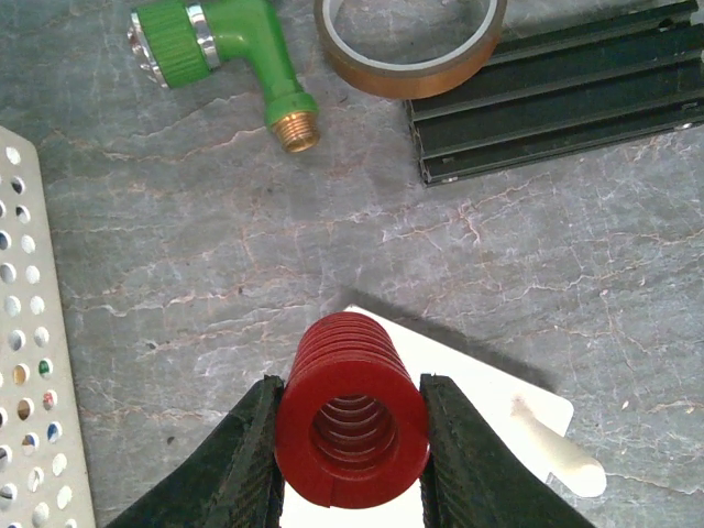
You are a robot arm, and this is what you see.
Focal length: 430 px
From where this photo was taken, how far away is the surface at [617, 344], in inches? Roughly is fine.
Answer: Around 9 in.
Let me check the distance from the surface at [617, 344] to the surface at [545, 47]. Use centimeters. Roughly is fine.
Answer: Around 16 cm.
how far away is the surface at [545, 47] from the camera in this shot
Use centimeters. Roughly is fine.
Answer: Around 21 cm.
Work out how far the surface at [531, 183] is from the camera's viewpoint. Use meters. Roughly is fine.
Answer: Around 0.23 m.
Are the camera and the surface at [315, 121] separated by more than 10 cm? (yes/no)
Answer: Yes.
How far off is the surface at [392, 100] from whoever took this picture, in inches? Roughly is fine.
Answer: Around 9 in.
